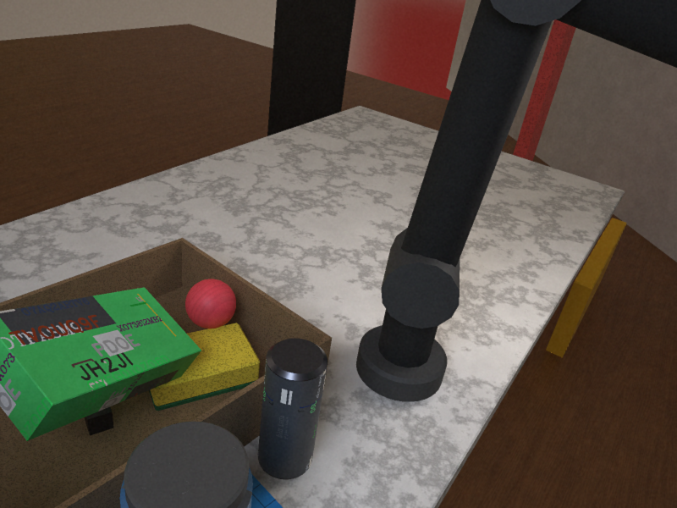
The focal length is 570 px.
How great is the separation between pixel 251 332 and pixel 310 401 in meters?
0.222

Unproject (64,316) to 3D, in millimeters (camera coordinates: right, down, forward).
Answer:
(-230, 52, 478)

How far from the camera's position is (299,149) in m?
1.262

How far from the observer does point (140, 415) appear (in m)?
0.573

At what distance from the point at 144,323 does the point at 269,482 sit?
190 mm

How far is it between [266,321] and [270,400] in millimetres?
181

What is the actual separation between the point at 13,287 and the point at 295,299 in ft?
1.184

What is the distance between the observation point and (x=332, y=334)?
28.65 inches

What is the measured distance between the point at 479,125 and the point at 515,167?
908 millimetres

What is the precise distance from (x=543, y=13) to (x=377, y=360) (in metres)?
0.387

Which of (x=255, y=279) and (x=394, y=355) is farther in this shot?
(x=255, y=279)

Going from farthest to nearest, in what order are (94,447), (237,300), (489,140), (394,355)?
(237,300)
(394,355)
(94,447)
(489,140)

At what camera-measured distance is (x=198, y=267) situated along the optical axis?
0.723 m

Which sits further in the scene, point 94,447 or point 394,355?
point 394,355

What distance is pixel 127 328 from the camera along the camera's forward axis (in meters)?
0.519

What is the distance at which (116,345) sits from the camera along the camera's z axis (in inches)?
19.31

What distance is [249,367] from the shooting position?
0.609 m

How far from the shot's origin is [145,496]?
0.341 meters

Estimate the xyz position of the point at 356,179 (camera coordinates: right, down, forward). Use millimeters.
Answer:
(37, -151, 1160)

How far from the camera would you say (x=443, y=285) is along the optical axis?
56.4 centimetres

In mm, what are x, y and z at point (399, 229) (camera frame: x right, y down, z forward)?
(107, -44, 1000)

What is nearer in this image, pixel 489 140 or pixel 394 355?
pixel 489 140

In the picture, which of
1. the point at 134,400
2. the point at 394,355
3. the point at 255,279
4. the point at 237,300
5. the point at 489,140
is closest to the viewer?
the point at 489,140
